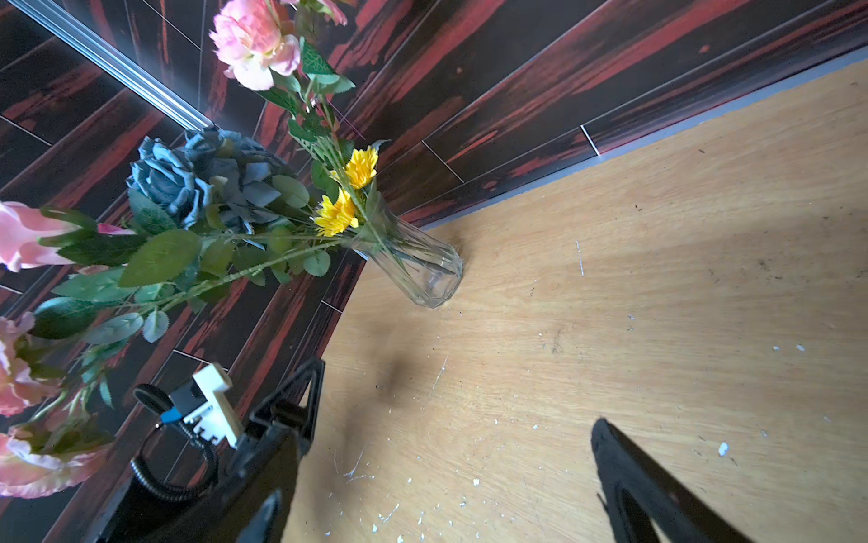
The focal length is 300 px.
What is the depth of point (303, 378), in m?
0.340
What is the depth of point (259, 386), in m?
0.718
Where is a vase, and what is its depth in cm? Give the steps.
Pixel: (420, 263)
Edge pixels: (365, 224), (455, 291)
Span in the image = √((455 − 365)² + (291 − 224)²) = 112 px
True span ≈ 17.5 cm
Depth = focal length × true span / span in the image = 300 × 17.5 / 112 = 46.9 cm
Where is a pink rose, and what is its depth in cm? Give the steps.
Pixel: (254, 48)
Edge pixels: (224, 62), (280, 23)
Span in the image = √((280 − 224)² + (62 − 23)²) = 68 px
True span ≈ 5.7 cm
Depth = focal length × true span / span in the image = 300 × 5.7 / 68 = 25.1 cm
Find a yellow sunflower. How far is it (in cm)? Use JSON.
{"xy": [336, 219], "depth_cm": 40.5}
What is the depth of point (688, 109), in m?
0.363
